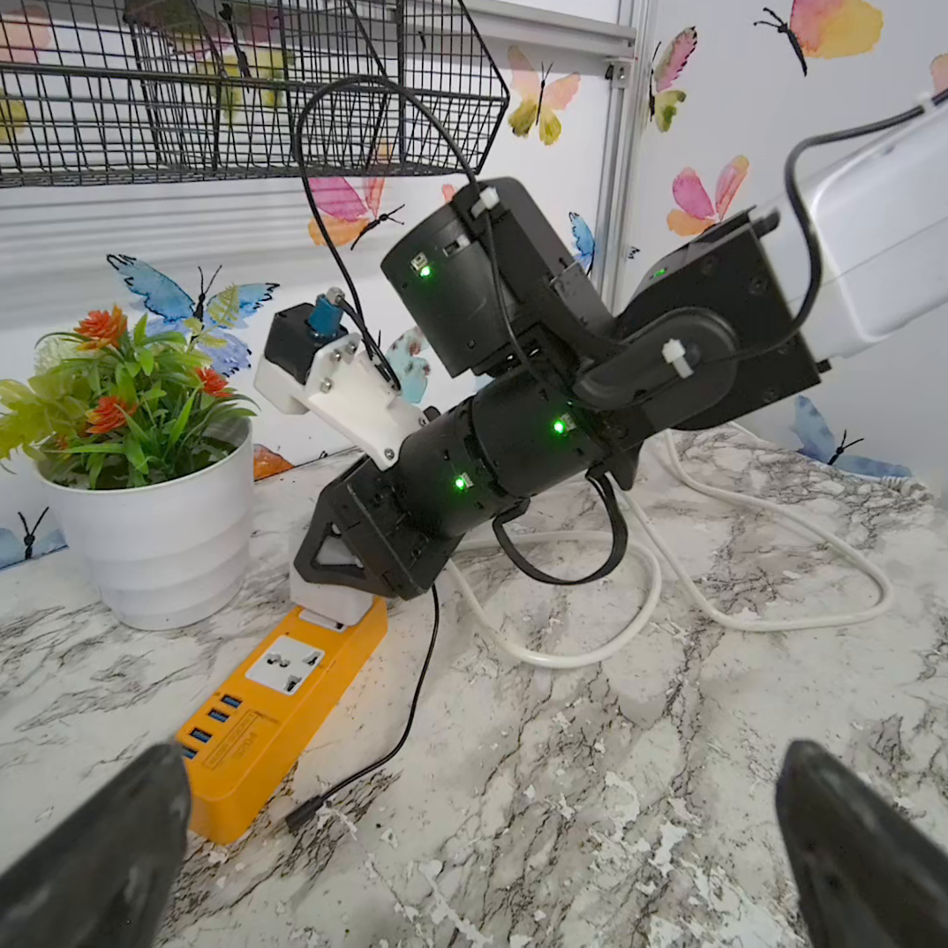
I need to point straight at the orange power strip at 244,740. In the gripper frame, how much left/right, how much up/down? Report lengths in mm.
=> 116 millimeters to the left, then 180 millimeters down
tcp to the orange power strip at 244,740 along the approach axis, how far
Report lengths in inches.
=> About 5.5 inches
